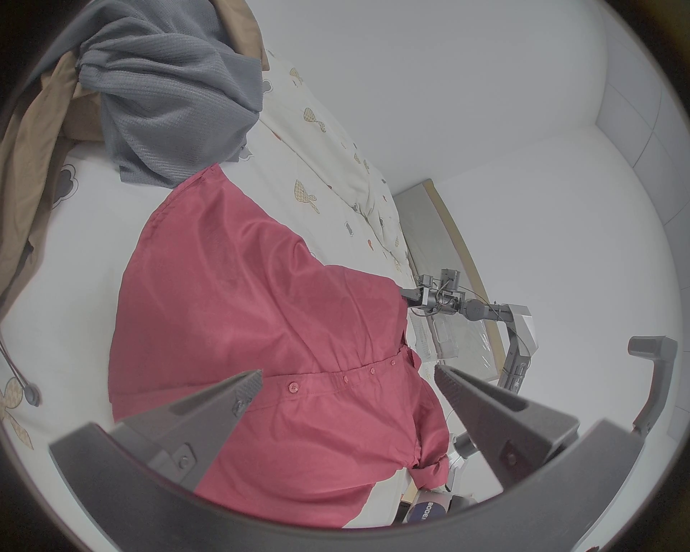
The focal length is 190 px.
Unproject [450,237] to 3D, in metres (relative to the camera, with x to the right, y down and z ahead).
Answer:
(0.748, -0.280, 1.203)

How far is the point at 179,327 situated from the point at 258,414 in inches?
3.85

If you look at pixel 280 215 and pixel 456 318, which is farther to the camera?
pixel 456 318

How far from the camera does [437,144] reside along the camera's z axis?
3.318 feet

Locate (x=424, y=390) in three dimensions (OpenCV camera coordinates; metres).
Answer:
(0.227, 0.326, 0.456)

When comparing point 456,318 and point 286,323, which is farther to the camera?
point 456,318

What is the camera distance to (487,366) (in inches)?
35.33

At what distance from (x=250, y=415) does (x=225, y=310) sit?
0.304 feet

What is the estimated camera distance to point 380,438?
257mm

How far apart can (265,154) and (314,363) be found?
0.373 meters

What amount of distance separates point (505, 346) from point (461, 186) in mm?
1252

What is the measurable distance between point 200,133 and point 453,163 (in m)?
1.640

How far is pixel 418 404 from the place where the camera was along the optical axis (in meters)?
0.424

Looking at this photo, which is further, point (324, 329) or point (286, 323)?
point (324, 329)

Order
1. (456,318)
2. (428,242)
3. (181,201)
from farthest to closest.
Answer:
(428,242), (456,318), (181,201)

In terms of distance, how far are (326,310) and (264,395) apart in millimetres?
141

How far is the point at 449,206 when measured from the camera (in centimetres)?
132.4

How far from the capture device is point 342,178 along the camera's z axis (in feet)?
1.774

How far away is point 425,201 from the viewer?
1.319 metres

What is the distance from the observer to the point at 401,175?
49.57 inches

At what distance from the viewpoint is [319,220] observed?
393 millimetres

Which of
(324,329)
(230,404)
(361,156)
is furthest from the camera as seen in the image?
(361,156)

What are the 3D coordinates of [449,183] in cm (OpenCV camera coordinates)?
(88.2, -79.0, 135.0)
